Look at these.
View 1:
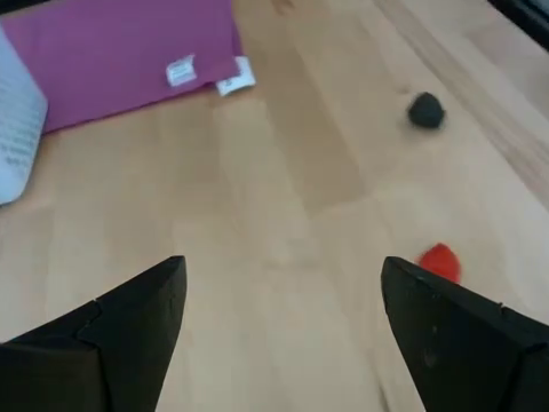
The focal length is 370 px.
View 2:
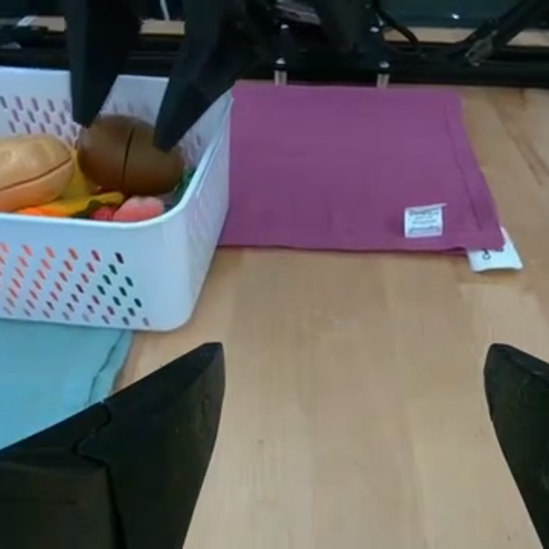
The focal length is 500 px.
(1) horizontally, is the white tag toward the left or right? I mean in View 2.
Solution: right
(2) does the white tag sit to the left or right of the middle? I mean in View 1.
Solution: left
